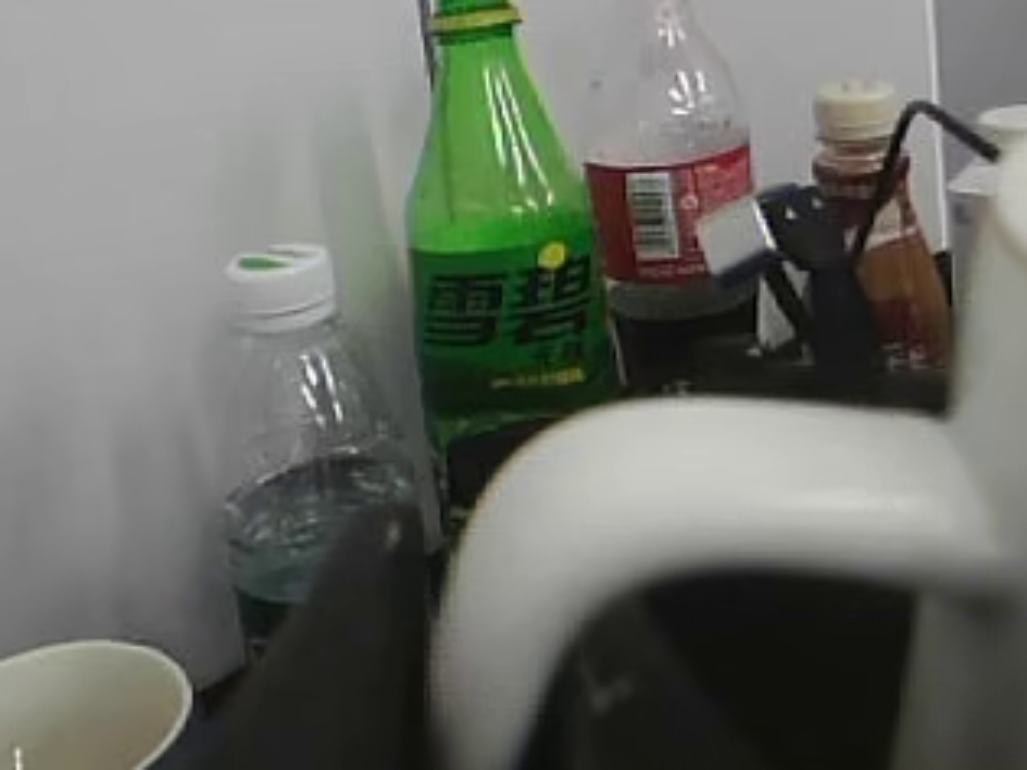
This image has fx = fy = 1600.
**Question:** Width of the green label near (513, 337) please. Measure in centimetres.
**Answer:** I'd estimate 5.9cm.

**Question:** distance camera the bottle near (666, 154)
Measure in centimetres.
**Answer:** 57.1cm.

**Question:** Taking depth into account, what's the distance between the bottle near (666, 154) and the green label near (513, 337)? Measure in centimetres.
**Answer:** They're about 10.7cm apart.

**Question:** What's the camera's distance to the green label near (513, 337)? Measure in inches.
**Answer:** Looks like 19.8in.

